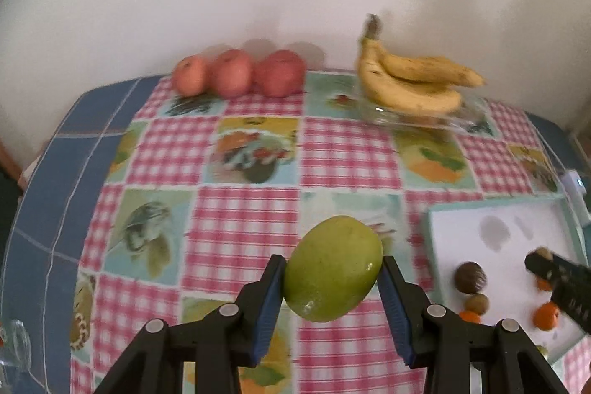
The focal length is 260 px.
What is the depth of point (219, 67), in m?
0.313
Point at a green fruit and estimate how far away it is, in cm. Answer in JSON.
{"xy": [332, 268], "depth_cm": 9.3}
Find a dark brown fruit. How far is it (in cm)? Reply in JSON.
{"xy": [470, 275], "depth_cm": 21.7}
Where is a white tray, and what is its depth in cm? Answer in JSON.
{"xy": [463, 232], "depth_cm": 26.8}
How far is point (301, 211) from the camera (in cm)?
26.8
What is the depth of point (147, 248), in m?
0.225
